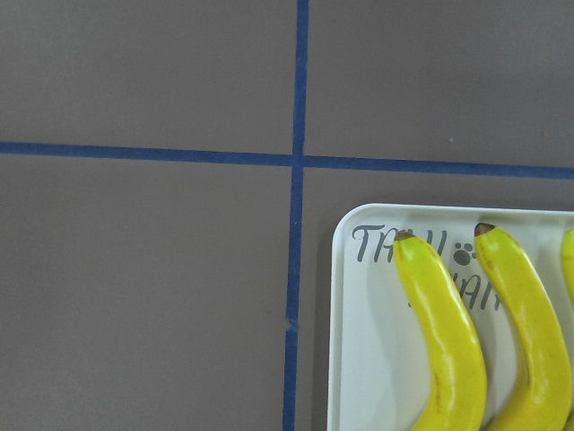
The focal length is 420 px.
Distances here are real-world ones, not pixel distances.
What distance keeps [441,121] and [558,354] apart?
20.2cm

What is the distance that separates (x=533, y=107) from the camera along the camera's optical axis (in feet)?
1.155

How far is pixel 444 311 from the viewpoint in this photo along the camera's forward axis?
1.022ft

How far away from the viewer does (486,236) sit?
32.5 centimetres

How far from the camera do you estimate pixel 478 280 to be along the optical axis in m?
0.348

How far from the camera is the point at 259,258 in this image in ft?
1.133

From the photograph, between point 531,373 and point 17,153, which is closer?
point 531,373

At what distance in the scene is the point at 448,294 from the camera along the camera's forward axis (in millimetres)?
313

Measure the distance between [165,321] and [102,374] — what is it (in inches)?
2.62

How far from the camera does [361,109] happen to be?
0.350 m

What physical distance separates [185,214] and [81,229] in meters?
0.086

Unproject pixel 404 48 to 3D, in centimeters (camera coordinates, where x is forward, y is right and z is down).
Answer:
(35.2, 9.9, -14.2)

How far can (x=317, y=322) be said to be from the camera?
0.344m

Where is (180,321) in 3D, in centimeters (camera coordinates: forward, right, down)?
(34.3, -8.8, 8.5)

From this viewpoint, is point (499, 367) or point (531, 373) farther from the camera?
point (499, 367)

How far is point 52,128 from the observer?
346 millimetres

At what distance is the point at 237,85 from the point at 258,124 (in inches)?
1.46

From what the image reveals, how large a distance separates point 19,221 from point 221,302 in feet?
0.589

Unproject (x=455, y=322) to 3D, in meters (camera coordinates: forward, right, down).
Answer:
(0.312, 0.125, 0.078)

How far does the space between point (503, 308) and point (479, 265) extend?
42mm
